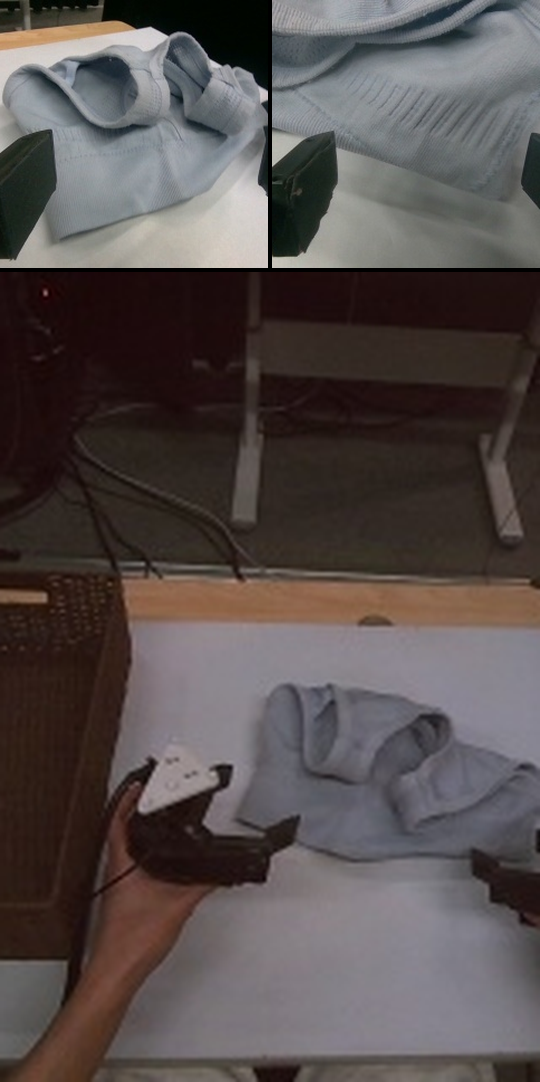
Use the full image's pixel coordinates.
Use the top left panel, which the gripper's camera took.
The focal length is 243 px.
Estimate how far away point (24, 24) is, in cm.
157.7
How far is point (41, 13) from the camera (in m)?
2.055
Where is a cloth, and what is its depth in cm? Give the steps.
Pixel: (122, 145)
Opposite edges: (116, 44), (165, 205)
Apparent size = sqrt((165 - 116)**2 + (205 - 44)**2) = 168 px
True size ~ 15.3 cm
Depth = focal length * true size / apparent size = 243 * 15.3 / 168 = 22.1 cm
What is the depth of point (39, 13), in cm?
204.4
